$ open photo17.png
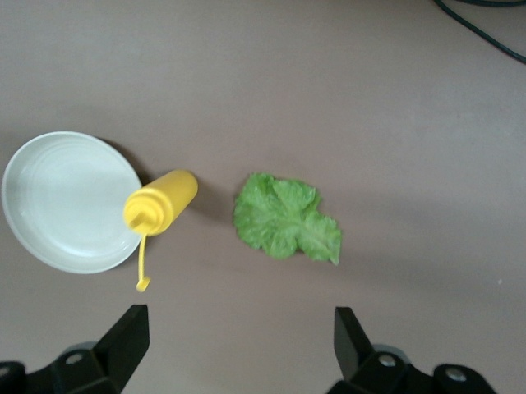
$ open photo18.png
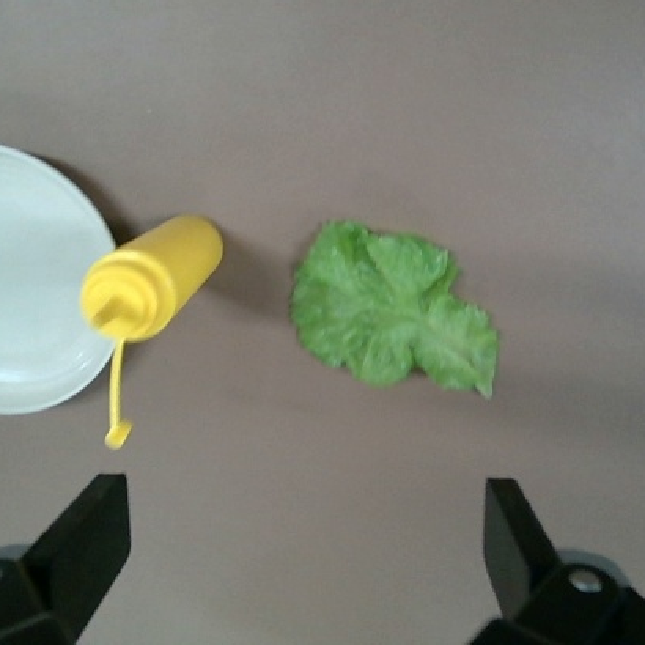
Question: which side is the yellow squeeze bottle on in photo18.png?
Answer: left

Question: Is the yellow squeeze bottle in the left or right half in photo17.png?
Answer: left

